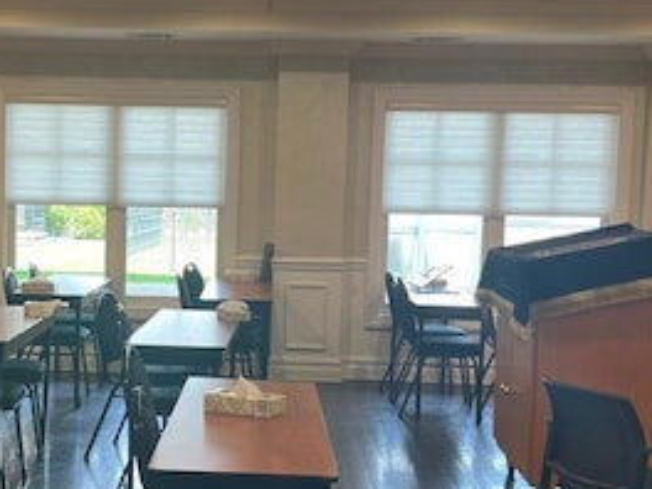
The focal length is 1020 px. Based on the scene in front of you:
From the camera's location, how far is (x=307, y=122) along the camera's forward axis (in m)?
8.33

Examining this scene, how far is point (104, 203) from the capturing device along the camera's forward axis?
8.64 meters

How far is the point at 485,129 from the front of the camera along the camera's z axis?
8.79 m

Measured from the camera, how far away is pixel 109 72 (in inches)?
334

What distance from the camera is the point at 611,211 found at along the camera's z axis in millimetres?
8803

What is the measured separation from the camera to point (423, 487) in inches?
214

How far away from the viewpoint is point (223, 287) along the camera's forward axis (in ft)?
25.8

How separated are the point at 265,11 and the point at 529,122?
246cm

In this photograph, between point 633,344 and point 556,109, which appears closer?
point 633,344

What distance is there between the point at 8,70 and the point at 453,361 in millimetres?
4442

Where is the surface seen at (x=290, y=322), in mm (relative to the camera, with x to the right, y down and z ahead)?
(-306, 646, 8476)

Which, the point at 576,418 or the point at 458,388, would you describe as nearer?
the point at 576,418

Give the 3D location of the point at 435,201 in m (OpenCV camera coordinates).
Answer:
(0.90, -0.36, 8.81)

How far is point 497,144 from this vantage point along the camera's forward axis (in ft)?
28.9

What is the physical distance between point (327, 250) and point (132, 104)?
206 centimetres

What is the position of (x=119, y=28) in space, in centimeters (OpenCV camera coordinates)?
(-157, -164, 768)

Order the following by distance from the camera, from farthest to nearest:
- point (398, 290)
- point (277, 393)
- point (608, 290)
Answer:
point (398, 290) > point (608, 290) > point (277, 393)

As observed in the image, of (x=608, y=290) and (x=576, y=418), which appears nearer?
(x=576, y=418)

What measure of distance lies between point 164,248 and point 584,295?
15.8 feet

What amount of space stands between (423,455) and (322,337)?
8.11 ft

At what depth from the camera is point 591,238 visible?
5.58 metres

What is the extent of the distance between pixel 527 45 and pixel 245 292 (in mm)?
3073

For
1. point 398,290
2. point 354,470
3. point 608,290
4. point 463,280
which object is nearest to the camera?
point 608,290
